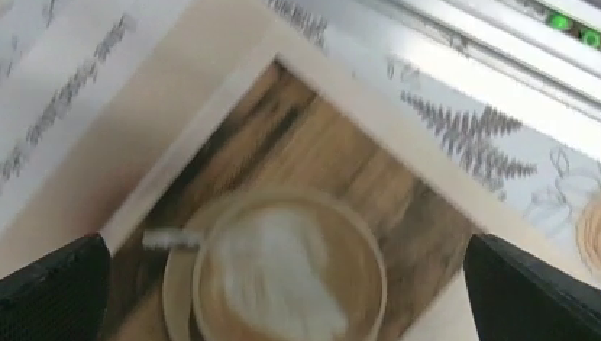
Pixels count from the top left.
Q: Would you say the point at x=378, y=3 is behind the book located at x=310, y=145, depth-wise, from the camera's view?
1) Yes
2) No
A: 1
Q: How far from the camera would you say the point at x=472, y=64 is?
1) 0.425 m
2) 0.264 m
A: 2
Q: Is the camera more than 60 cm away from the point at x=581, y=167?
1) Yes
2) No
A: 2
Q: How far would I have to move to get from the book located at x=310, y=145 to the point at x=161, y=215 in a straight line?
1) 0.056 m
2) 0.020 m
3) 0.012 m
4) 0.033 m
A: 1
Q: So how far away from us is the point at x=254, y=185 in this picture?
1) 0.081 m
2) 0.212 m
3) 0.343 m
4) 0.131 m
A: 2
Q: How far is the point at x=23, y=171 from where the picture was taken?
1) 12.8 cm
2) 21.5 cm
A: 2
